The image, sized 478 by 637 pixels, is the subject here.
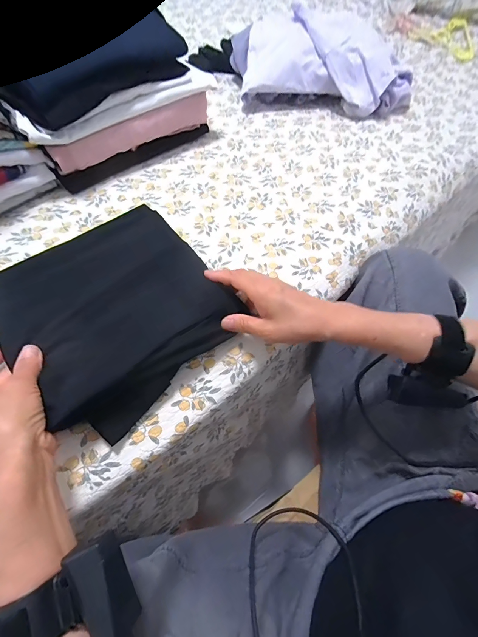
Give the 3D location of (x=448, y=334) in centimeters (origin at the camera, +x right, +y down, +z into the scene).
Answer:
(20.3, 1.5, 28.1)

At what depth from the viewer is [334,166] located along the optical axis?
0.553 meters

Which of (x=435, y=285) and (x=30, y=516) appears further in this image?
(x=435, y=285)

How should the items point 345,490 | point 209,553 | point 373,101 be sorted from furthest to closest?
point 373,101 > point 345,490 > point 209,553

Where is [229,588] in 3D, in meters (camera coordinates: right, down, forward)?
(-0.011, 0.303, 0.318)

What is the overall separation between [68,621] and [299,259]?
0.433 meters

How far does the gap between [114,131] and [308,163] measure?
0.343 m

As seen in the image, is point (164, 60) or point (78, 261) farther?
point (164, 60)

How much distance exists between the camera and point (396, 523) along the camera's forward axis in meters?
0.326

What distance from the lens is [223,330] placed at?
0.341 metres

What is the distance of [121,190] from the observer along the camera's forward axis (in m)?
0.490

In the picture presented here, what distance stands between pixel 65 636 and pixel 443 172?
794 mm

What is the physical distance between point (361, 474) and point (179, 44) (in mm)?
718

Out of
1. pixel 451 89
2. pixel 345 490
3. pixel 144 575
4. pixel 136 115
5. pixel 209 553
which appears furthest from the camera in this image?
pixel 451 89

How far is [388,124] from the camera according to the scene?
0.639m

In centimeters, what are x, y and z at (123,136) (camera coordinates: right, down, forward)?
(-18.9, -29.9, 48.1)

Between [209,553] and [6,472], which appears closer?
[6,472]

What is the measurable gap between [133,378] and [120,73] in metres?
0.475

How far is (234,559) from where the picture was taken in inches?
13.88

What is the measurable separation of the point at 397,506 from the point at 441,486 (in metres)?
0.064

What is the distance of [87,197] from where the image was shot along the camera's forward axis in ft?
1.579

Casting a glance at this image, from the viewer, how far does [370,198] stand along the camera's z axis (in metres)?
0.504

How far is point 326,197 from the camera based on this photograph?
0.503 meters
